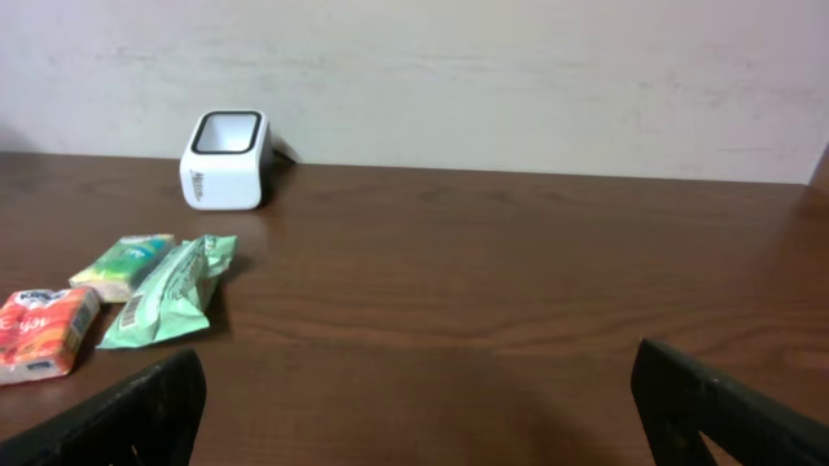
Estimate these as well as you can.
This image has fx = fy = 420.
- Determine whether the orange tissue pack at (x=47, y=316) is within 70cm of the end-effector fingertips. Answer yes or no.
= yes
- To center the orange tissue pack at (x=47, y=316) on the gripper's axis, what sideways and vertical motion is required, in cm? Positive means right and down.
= (-25.9, 10.7)
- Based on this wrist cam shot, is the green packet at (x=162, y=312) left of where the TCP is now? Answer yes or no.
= yes
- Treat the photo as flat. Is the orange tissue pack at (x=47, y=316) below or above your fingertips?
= above
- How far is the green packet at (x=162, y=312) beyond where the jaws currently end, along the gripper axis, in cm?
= 17.4
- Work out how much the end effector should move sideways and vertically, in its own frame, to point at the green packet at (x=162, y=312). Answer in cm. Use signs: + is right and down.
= (-17.8, 10.5)
